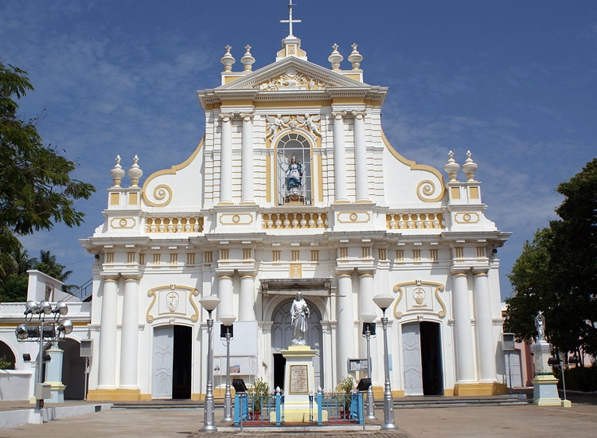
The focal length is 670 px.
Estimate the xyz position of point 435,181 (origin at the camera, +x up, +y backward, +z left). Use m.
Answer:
(1.47, -26.47, -5.45)

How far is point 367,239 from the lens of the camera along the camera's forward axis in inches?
969

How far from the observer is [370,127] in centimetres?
2686

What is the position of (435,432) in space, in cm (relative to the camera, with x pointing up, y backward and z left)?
(-476, -1491, -307)

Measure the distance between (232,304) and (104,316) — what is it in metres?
4.84

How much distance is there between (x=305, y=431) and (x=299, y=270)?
35.2 feet

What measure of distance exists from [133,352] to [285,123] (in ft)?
34.9

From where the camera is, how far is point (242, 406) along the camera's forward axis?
1570cm

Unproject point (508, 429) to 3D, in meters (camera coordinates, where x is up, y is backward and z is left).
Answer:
(-4.80, -15.22, -4.79)

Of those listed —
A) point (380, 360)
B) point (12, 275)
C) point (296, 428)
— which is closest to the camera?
point (296, 428)

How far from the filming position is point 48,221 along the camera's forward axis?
12.1 meters

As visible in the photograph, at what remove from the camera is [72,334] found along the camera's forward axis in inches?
1043

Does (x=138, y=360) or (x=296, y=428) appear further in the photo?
(x=138, y=360)

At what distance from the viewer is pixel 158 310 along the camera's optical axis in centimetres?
2539

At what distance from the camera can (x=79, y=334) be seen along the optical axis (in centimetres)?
2645

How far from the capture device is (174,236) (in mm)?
25703

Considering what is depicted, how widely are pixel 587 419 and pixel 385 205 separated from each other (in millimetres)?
10863

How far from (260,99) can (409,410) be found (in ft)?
43.5

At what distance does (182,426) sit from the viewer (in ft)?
55.7

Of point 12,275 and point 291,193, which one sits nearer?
point 291,193

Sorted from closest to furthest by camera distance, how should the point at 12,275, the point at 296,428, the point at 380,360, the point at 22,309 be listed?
1. the point at 296,428
2. the point at 380,360
3. the point at 22,309
4. the point at 12,275

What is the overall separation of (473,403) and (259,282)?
8.78 metres

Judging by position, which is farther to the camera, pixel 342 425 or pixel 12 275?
pixel 12 275
